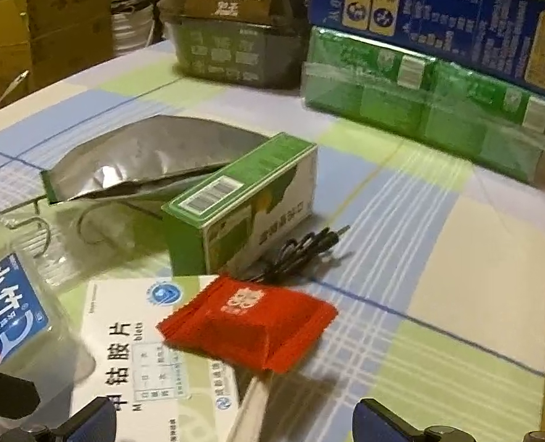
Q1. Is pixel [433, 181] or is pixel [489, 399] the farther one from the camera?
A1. pixel [433, 181]

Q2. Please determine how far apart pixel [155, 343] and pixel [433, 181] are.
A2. 30.0 cm

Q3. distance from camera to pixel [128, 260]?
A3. 28.6 cm

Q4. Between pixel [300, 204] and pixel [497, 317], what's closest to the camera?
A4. pixel [497, 317]

